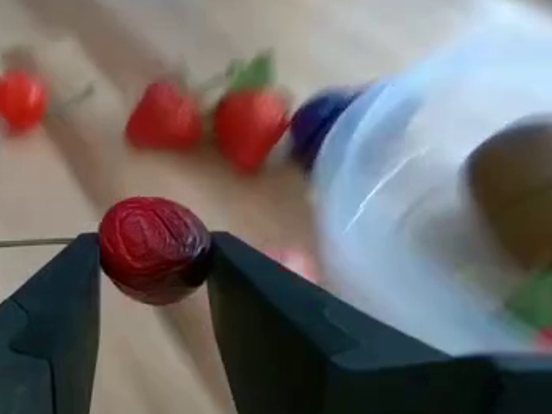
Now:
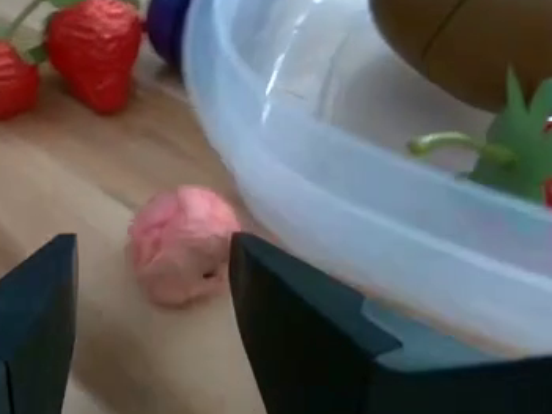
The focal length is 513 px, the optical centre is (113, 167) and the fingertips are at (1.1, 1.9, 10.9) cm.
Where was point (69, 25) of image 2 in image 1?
[240, 106]
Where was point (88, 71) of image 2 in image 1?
[241, 142]
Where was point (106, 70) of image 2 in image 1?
[253, 145]
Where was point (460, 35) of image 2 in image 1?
[517, 217]
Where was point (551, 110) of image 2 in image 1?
out of view
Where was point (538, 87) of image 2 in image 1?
out of view
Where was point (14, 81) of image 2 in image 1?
[186, 127]
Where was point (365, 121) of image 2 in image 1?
[431, 248]
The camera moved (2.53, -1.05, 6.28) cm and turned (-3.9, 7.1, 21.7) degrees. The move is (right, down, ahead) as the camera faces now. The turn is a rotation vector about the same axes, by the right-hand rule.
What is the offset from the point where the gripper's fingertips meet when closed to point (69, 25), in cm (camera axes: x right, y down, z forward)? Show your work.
Same point in image 1: (240, 106)
Lens distortion: small
Without the rotation = (240, 106) rotated by (3.9, -7.1, -21.7) degrees = (139, 42)
Parallax in x = 139 - 69 = 70 px
Pixels from centre = 139 - 113 = 26 px
Depth = (focal length * move right - pixels from centre * move ahead) / parallax = (513 * 2.53 - 26 * 6.28) / 70 = (1297.89 - 163.28) / 70 = 1134.61 / 70 = 16.2 cm
Right of the camera = (x - centre x) * depth / focal length = (69 - 113) * 16.2 / 513 = -1.4 cm
Down from the camera = (y - centre y) * depth / focal length = (25 - 167) * 16.2 / 513 = -4.5 cm
From the fingertips = (right, down, depth) - fingertips = (-1.4, -4.5, 16.2) - (1.1, 1.9, 10.9) = (-2.5, -6.4, 5.3) cm
Between the fingers? no
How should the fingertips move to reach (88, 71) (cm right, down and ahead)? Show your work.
Same point in image 1: (241, 142)
Lens distortion: small
Without the rotation = (241, 142) rotated by (3.9, -7.1, -21.7) degrees = (153, 75)
Parallax in x = 153 - 88 = 65 px
Pixels from centre = 153 - 113 = 40 px
Depth = (focal length * move right - pixels from centre * move ahead) / parallax = (513 * 2.53 - 40 * 6.28) / 65 = (1297.89 - 251.2) / 65 = 1046.69 / 65 = 16.1 cm
Right of the camera = (x - centre x) * depth / focal length = (88 - 113) * 16.1 / 513 = -0.8 cm
Down from the camera = (y - centre y) * depth / focal length = (71 - 167) * 16.1 / 513 = -3.0 cm
From the fingertips = (right, down, depth) - fingertips = (-0.8, -3.0, 16.1) - (1.1, 1.9, 10.9) = (-1.9, -4.9, 5.2) cm
Between the fingers? no
